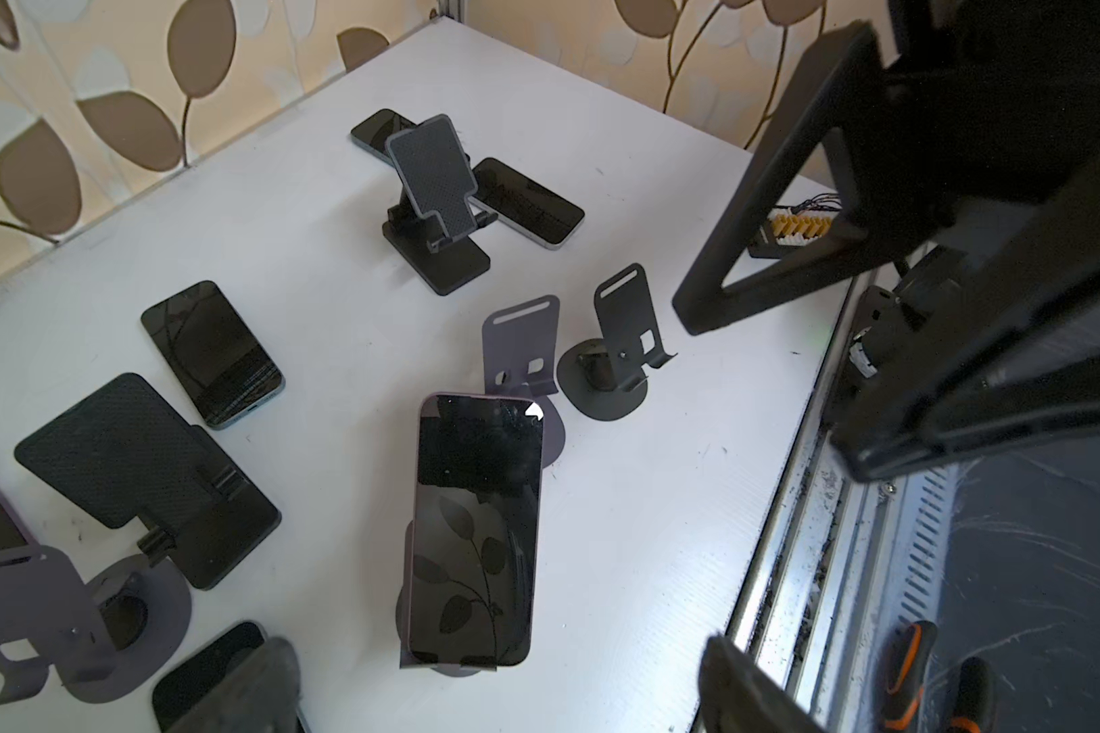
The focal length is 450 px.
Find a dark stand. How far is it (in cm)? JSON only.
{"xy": [626, 314], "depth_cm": 35.9}
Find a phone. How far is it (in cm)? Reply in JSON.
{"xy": [229, 376], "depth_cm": 39.8}
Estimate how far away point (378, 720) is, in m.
0.29
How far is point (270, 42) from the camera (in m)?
0.57
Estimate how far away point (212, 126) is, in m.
0.56
